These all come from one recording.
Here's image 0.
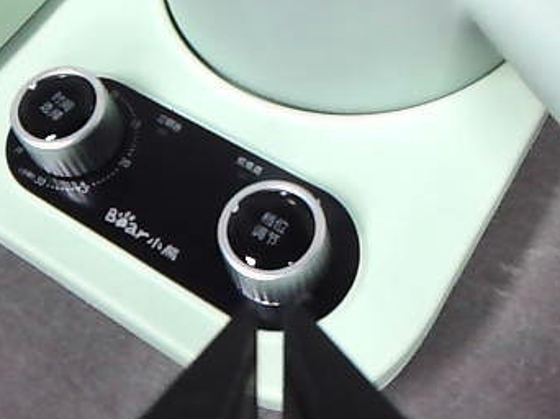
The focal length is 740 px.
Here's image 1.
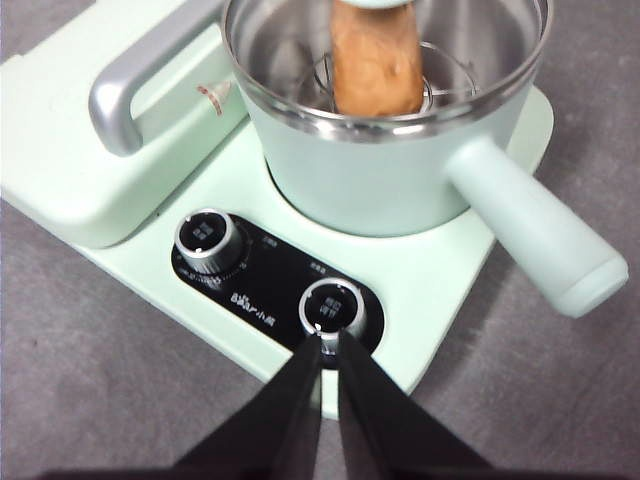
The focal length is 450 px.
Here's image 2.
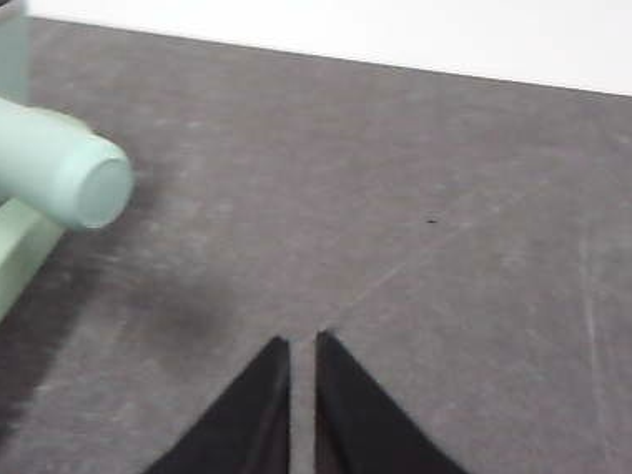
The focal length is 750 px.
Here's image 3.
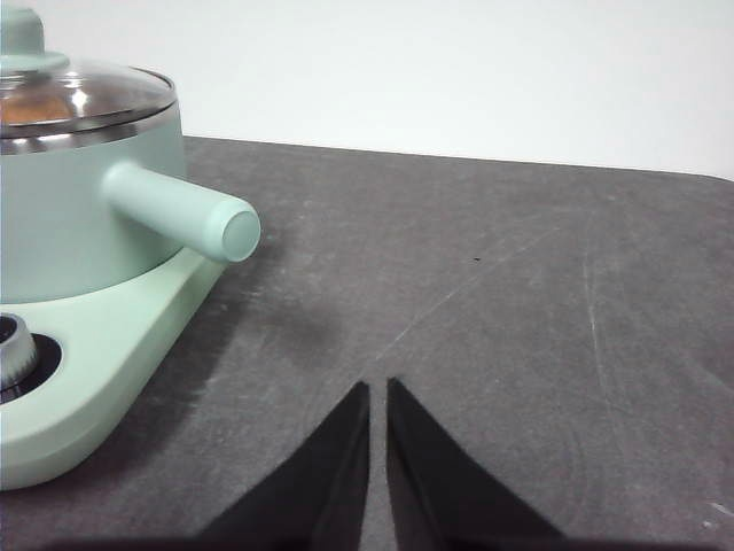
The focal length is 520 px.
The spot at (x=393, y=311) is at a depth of 38.5 cm.
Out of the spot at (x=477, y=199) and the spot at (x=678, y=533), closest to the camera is the spot at (x=678, y=533).
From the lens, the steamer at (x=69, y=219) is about 26.2 cm away.
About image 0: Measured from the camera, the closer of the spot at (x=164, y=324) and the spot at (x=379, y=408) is the spot at (x=379, y=408).
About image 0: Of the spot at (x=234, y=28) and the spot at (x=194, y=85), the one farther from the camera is the spot at (x=194, y=85).
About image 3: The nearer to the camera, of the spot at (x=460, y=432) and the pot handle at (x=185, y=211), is the pot handle at (x=185, y=211).
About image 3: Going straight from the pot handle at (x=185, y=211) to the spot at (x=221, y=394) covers 11.8 cm.
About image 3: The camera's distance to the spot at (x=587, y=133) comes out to 68.1 cm.
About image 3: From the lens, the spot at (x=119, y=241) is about 28.3 cm away.
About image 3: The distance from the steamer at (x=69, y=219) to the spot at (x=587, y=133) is 62.2 cm.
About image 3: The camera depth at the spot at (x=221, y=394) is 30.3 cm.
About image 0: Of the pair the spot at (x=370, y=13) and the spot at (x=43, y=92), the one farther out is the spot at (x=43, y=92).
